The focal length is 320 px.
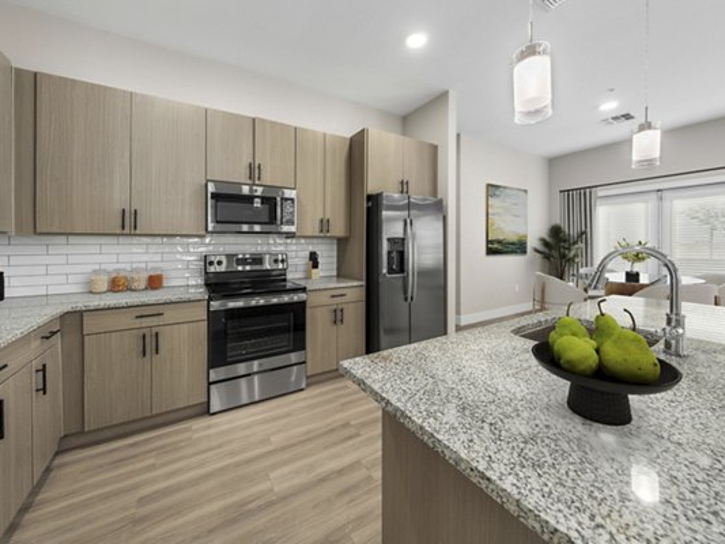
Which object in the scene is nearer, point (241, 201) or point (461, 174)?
point (241, 201)

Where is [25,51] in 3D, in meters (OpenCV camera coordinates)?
(-2.43, -1.59, 2.32)

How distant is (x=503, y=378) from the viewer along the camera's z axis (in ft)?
3.08

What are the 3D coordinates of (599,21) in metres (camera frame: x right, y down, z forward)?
(1.82, -1.93, 2.50)

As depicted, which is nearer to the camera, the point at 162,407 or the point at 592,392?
the point at 592,392

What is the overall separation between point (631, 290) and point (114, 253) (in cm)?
515

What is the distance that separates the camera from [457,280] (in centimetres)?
507

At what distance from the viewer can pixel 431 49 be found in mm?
2828

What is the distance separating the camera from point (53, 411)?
1.80m

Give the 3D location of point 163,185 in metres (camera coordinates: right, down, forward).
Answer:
(-1.53, -0.66, 2.48)

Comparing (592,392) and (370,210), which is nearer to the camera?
(592,392)

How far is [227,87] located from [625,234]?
6.36 metres

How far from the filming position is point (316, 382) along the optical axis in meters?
2.97

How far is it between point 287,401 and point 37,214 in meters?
2.16

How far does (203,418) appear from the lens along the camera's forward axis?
2.38m

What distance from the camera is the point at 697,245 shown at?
4820mm

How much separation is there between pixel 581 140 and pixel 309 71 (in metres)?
4.54

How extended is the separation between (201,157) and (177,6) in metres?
1.02

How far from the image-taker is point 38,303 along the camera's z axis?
1.99 meters

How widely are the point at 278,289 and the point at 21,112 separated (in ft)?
6.50

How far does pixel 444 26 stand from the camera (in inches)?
100.0

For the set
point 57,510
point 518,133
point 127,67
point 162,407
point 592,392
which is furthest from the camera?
point 518,133

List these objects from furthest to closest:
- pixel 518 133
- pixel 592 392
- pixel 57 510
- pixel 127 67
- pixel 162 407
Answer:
pixel 518 133, pixel 127 67, pixel 162 407, pixel 57 510, pixel 592 392
